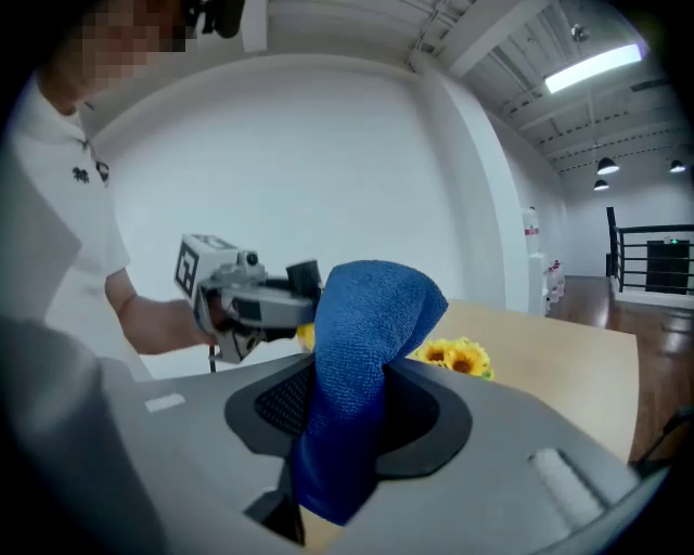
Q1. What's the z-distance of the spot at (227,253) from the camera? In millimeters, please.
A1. 170 millimeters

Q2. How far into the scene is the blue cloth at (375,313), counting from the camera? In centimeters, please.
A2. 9.3 centimeters

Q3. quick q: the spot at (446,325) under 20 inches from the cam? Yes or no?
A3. no

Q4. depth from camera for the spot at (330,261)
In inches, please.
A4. 30.1 inches

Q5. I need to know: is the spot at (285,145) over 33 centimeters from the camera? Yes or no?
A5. yes

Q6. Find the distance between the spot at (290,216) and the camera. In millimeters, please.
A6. 705 millimeters

